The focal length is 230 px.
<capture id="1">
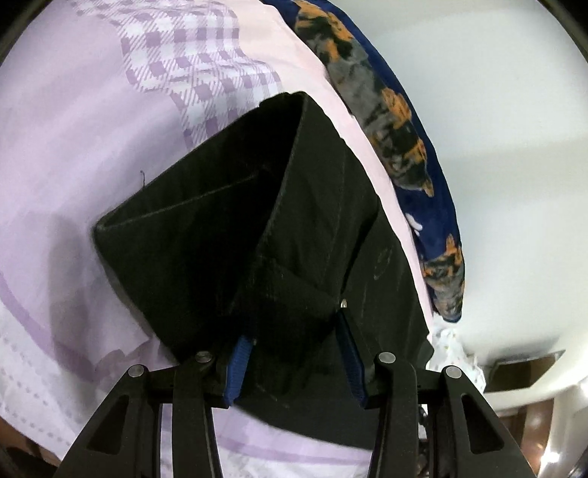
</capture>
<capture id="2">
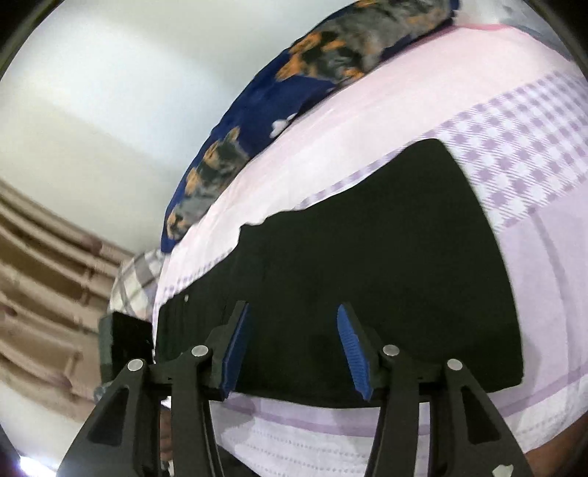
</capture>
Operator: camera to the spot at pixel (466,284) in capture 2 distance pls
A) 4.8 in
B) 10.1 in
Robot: A)
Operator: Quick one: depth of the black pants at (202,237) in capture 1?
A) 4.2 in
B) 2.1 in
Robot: A)
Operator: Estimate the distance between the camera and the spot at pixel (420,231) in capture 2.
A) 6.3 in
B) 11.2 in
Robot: A)
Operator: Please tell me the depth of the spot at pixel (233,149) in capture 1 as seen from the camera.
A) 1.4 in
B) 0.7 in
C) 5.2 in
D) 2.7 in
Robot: C)
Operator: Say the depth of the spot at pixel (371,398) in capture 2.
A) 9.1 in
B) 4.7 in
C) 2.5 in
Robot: C)
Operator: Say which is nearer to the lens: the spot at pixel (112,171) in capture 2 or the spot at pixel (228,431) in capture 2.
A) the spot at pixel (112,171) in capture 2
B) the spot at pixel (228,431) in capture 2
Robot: B)
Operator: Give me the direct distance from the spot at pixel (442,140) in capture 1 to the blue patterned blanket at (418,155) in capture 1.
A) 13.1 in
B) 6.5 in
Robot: B)
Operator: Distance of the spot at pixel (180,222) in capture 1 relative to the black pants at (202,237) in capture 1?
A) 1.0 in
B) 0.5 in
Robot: B)
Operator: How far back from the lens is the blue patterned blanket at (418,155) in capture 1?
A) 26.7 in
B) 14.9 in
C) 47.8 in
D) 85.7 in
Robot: B)
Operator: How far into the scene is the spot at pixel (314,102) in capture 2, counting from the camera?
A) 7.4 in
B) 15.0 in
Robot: B)
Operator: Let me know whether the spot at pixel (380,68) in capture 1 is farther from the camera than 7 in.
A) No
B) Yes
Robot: B)
